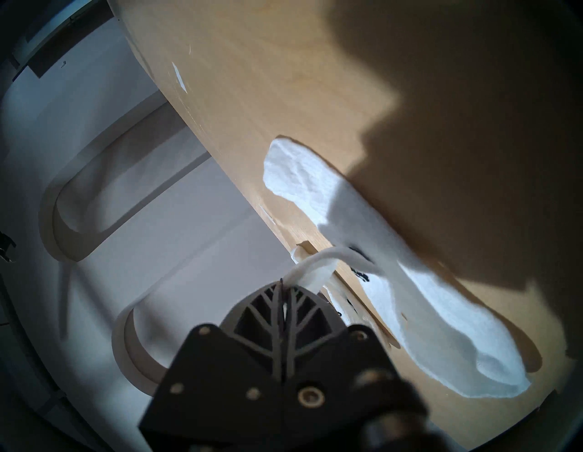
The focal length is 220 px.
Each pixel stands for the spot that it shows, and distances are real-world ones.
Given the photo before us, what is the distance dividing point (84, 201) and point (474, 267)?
242.6 cm

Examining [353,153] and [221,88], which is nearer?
[353,153]

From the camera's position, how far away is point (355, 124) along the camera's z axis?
0.07 metres

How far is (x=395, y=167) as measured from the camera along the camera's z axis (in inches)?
2.70

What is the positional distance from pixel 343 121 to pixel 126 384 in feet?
7.07

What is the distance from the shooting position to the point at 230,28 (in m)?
0.09

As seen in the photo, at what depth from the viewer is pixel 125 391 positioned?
4.406ft

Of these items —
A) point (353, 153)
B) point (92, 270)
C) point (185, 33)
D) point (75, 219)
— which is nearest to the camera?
point (353, 153)

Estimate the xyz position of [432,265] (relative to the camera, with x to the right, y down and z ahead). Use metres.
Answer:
(0.058, 0.016, 0.084)

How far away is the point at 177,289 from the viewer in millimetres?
1669

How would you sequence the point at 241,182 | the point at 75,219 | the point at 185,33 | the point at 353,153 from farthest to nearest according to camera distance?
1. the point at 75,219
2. the point at 241,182
3. the point at 185,33
4. the point at 353,153

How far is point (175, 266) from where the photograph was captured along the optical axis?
1510 millimetres

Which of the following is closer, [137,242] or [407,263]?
[407,263]

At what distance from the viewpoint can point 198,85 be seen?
0.19 meters

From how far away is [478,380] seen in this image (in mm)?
90

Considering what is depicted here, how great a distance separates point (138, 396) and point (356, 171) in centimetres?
214.8

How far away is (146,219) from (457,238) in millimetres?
1816

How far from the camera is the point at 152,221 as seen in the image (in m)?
1.53

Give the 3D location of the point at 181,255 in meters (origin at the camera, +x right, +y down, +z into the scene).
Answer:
(-0.744, 0.219, 1.526)

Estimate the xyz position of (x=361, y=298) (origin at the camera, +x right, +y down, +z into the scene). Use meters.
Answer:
(0.074, 0.073, 0.215)

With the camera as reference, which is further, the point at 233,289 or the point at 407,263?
the point at 233,289

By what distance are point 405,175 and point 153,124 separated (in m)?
2.28

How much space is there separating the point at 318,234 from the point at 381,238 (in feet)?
0.32
